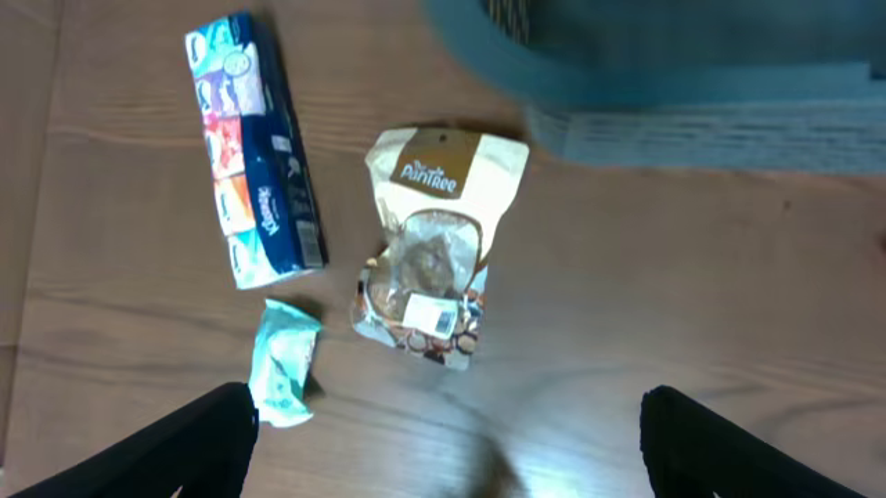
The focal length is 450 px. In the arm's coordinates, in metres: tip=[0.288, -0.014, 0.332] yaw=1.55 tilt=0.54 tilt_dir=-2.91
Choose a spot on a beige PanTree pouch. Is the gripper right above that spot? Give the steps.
Beige PanTree pouch: pixel (447, 172)
Spot straight below the gripper: (499, 308)
Error right in the picture ≈ -0.043 m
Error up in the picture ≈ 0.123 m
Picture right, in the arm's axes = (cos(yaw), sin(yaw)) = (cos(1.55), sin(1.55)) = (0.021, 1.000)
Picture up, in the arm's axes = (-sin(yaw), cos(yaw)) = (-1.000, 0.021)
Move = error right × picture right + error up × picture up = -0.043 × (0.021, 1.000) + 0.123 × (-1.000, 0.021) = (-0.124, -0.040) m
Goal = tip + move = (0.288, -0.014) + (-0.124, -0.040) = (0.164, -0.054) m
Distance to move = √((-0.124)² + (-0.040)²) = 0.130 m
Lined up (within 0.02 m)? 0.130 ≥ 0.02, so no
